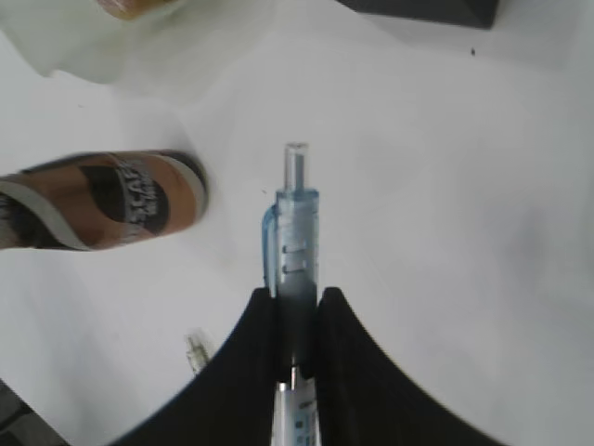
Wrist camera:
How far away from the viewer does pixel (59, 203) sit in cm? A rough figure will do. Answer: Approx. 23 cm
Along the viewing direction, how far away is pixel (450, 320) in cm? A rough figure will do. Answer: Approx. 24 cm
I want to know how far pixel (445, 27) is from pixel (59, 203). (in cm) A rough figure will do. Answer: Approx. 21 cm
depth of pixel (445, 27)
(in cm) A rough figure will do. Answer: Approx. 22 cm
Estimate the camera's range to pixel (46, 111). (in cm) A rough figure will do. Answer: Approx. 40 cm
Checking: how far is pixel (388, 32) from my camera right now in cm? A rough figure will do. Answer: Approx. 23 cm
How much distance separates the camera from pixel (479, 402) in cm? A rough figure will do. Answer: Approx. 24 cm
So how far away from us is pixel (285, 268) in this picture in cm? A rough figure will do. Answer: Approx. 10 cm
